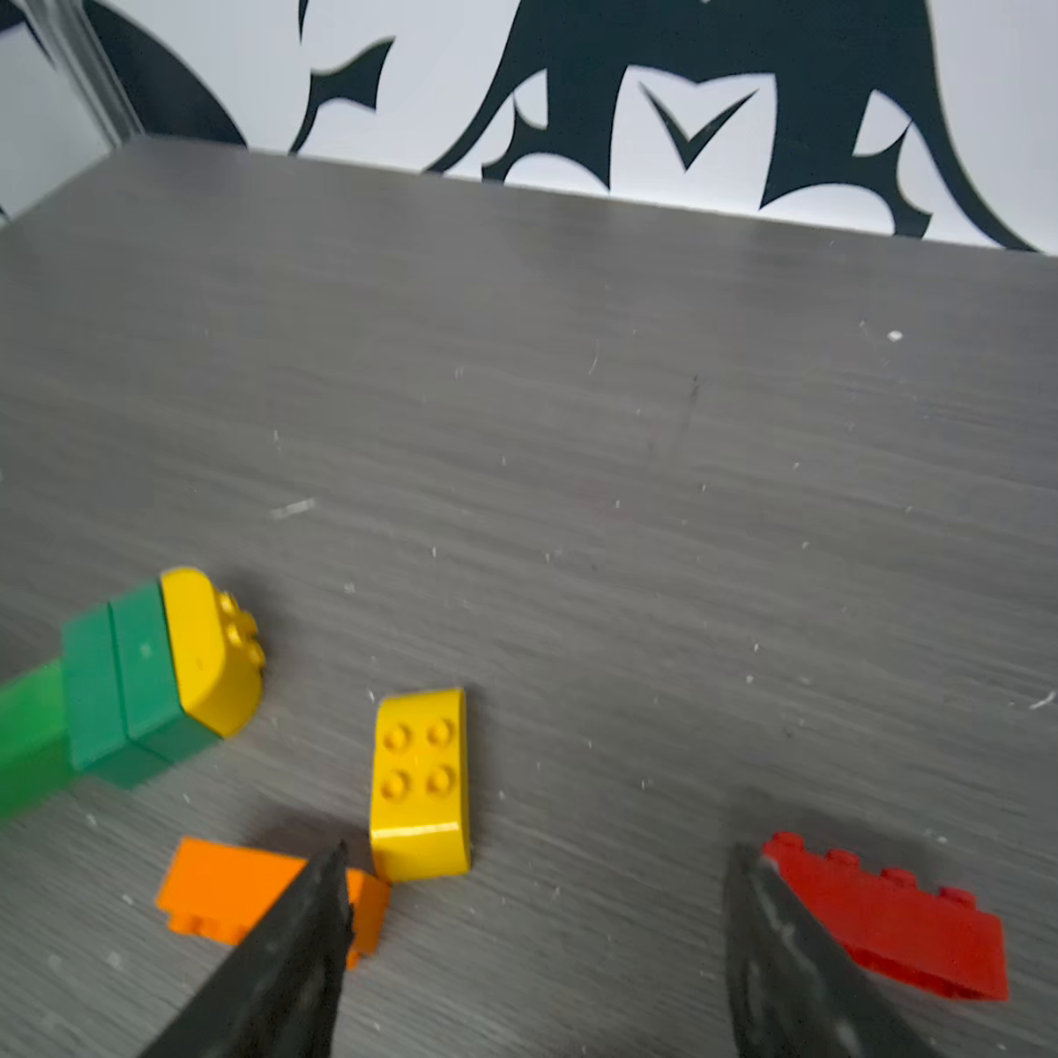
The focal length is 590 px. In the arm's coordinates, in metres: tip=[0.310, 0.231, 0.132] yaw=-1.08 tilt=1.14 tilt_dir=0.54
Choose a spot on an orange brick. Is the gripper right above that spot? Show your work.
Orange brick: at (227, 883)
Going straight down, the gripper lands at: (588, 958)
Error right in the image ~ -0.107 m
Error up in the image ~ 0.014 m
Image right, in the arm's axes = (cos(yaw), sin(yaw)) = (cos(-1.08), sin(-1.08)) = (0.471, -0.882)
Image up, in the arm's axes = (-sin(yaw), cos(yaw)) = (0.882, 0.471)
Move = error right * image right + error up * image up = -0.107 * (0.471, -0.882) + 0.014 * (0.882, 0.471) = (-0.038, 0.101) m
Target = tip + move = (0.310, 0.231) + (-0.038, 0.101) = (0.272, 0.332) m
Distance to move = sqrt((-0.038)**2 + 0.101**2) = 0.108 m
Lined up (within 0.02 m)? 0.108 >= 0.02, so no
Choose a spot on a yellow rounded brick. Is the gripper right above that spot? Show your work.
Yellow rounded brick: at (215, 648)
Going straight down, the gripper lands at: (588, 958)
Error right in the image ~ -0.135 m
Error up in the image ~ 0.087 m
Image right, in the arm's axes = (cos(yaw), sin(yaw)) = (cos(-1.08), sin(-1.08)) = (0.471, -0.882)
Image up, in the arm's axes = (-sin(yaw), cos(yaw)) = (0.882, 0.471)
Move = error right * image right + error up * image up = -0.135 * (0.471, -0.882) + 0.087 * (0.882, 0.471) = (0.013, 0.160) m
Target = tip + move = (0.310, 0.231) + (0.013, 0.160) = (0.323, 0.391) m
Distance to move = sqrt(0.013**2 + 0.160**2) = 0.161 m
Lined up (within 0.02 m)? 0.161 >= 0.02, so no
